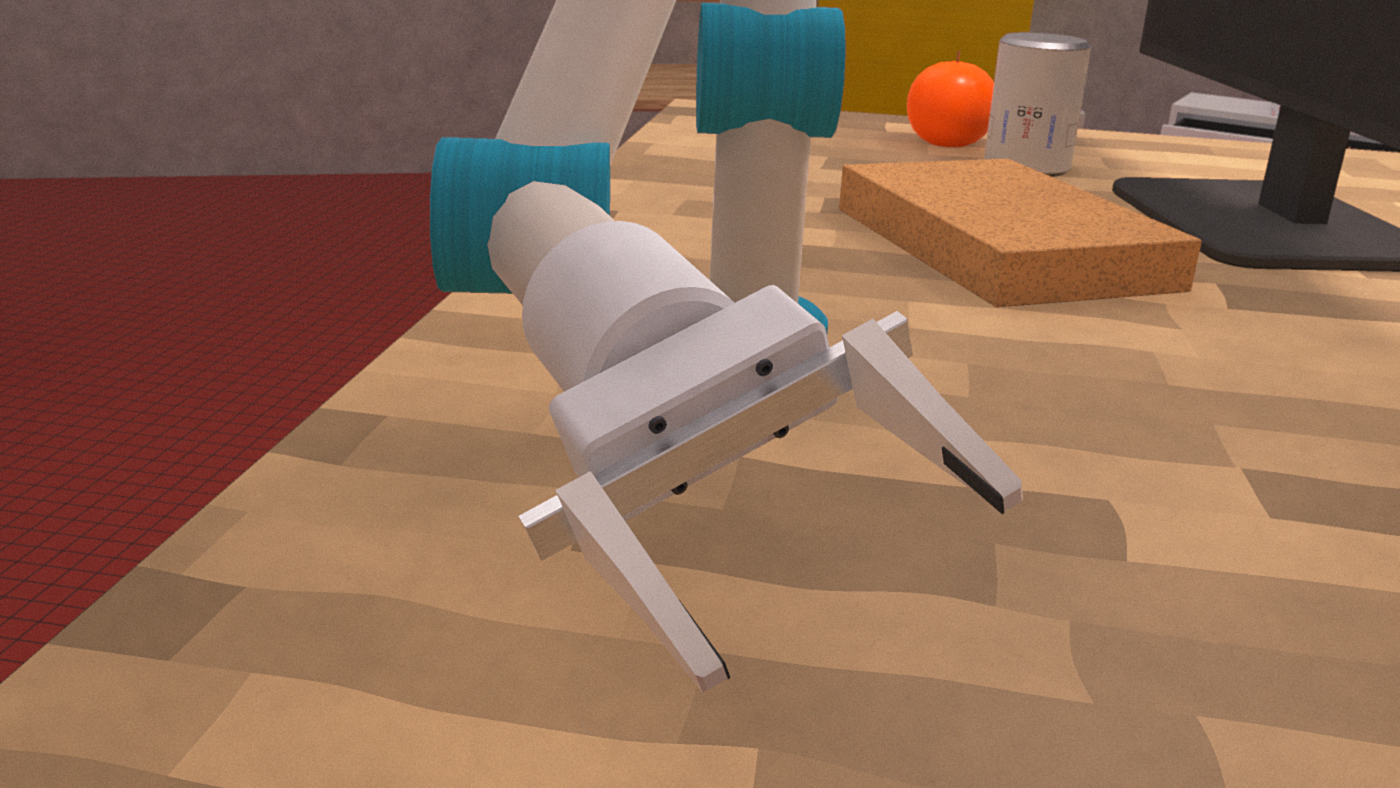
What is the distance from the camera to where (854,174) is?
88.5cm

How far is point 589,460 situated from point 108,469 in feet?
5.867

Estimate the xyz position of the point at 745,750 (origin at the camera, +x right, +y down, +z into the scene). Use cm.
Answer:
(1.3, 10.3, 35.5)

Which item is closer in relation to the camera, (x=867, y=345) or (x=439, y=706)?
(x=867, y=345)

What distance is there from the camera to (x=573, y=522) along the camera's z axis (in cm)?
32.1

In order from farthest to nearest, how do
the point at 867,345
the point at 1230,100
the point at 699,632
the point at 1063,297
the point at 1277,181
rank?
the point at 1230,100, the point at 1277,181, the point at 1063,297, the point at 867,345, the point at 699,632

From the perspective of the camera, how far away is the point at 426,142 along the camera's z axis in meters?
3.648

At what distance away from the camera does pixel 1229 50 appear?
0.971 metres

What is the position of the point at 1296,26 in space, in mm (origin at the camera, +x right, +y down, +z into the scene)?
(425, -262, 877)

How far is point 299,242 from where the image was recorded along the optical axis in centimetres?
299.0

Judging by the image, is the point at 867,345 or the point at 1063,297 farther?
the point at 1063,297

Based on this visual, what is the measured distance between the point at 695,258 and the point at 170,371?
5.706 ft

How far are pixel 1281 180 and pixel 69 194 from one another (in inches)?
126.57

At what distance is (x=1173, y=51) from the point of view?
3.504 feet

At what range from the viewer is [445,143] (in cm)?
44.2

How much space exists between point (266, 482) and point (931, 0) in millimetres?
3163

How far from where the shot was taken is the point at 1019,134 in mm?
1028
